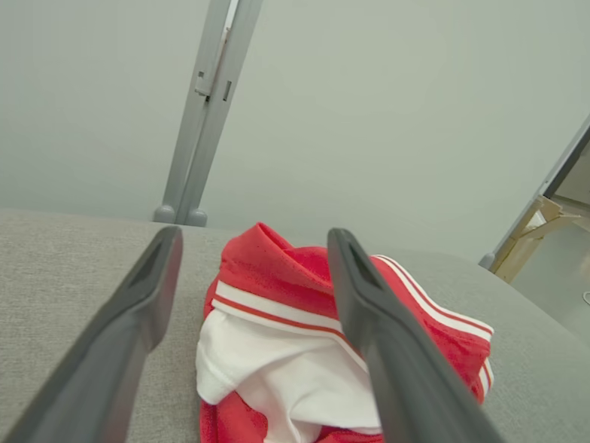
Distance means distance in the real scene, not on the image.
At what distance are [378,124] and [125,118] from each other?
511 millimetres

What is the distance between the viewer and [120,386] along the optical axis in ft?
0.204

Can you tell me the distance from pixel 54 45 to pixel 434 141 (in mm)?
784

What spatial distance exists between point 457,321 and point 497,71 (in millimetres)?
795

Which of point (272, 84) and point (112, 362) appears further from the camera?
point (272, 84)

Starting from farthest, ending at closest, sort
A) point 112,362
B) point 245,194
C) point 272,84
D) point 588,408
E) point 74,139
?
point 245,194 → point 272,84 → point 74,139 → point 588,408 → point 112,362

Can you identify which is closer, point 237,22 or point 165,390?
point 165,390

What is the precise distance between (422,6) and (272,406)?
75.2 centimetres

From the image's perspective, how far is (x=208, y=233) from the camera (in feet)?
1.420

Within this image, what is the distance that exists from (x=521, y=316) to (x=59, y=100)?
0.758 m

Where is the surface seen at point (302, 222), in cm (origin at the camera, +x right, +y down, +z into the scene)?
(1.6, 0.2, 86.2)

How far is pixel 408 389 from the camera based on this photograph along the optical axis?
0.067 metres

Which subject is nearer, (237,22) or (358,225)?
(237,22)

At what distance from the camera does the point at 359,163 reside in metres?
0.838

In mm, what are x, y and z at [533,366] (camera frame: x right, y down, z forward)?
(263, 161, 439)

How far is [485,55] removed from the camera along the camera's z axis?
2.709 feet

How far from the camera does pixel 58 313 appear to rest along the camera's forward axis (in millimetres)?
237

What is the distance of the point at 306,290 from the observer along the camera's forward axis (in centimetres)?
21.7

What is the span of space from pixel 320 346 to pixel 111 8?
1.832 feet

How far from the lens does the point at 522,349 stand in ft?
1.523

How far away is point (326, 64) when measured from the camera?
0.688 metres

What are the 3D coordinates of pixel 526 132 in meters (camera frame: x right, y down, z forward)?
(0.580, -0.226, 1.001)

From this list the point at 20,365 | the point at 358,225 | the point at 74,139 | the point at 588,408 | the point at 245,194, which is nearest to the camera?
the point at 20,365
